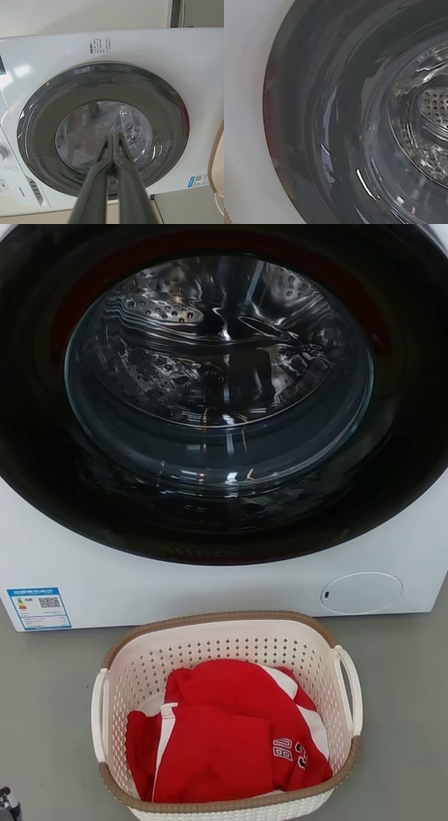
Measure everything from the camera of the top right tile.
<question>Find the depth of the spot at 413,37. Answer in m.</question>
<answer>0.367 m</answer>
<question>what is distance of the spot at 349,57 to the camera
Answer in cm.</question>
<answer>38.8 cm</answer>
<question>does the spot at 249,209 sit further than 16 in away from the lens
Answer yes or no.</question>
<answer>yes</answer>
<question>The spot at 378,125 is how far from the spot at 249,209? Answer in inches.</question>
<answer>10.3 in</answer>
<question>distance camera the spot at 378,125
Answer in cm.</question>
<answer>43.8 cm</answer>
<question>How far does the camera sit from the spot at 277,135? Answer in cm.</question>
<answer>45.0 cm</answer>
